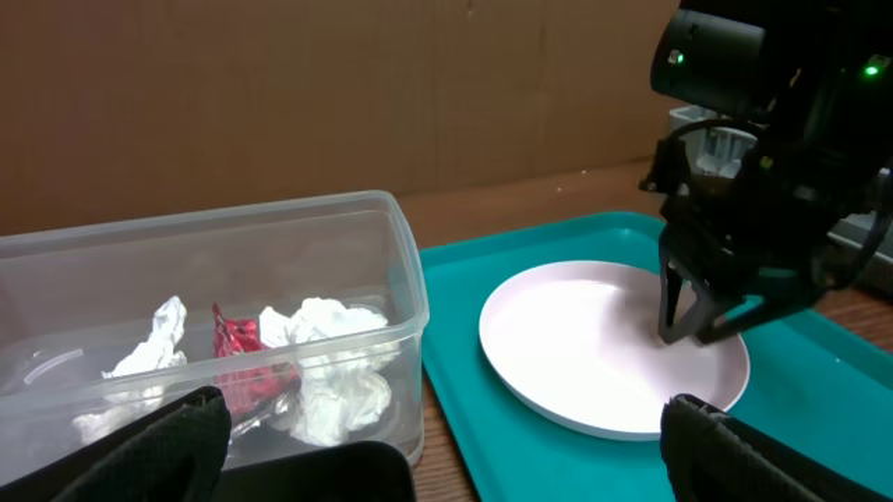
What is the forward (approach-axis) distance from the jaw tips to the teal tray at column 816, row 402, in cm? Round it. 15 centimetres or so.
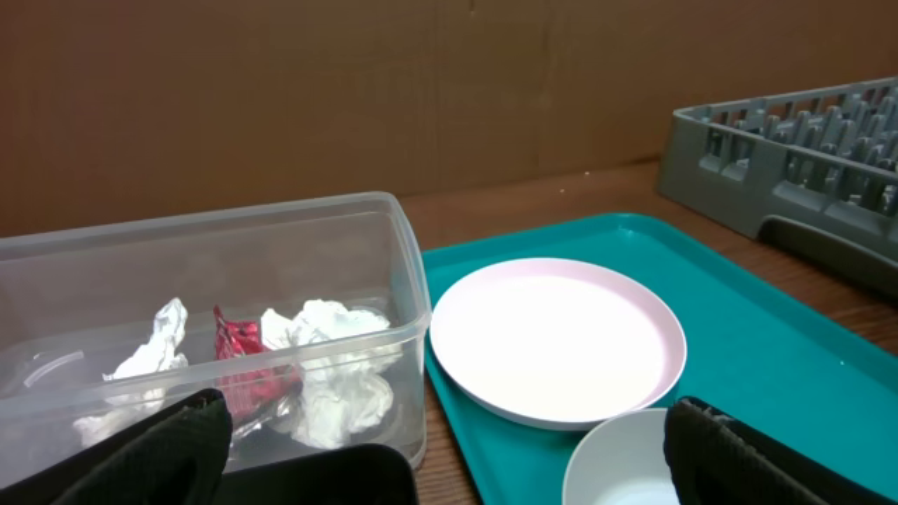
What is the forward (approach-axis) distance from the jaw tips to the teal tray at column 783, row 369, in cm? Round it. 18 centimetres or so.
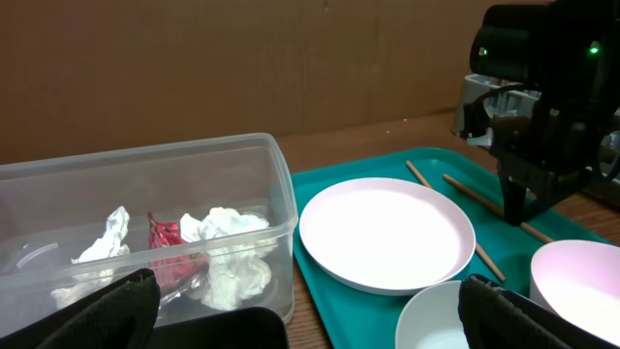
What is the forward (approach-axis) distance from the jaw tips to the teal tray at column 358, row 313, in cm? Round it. 12 centimetres or so.
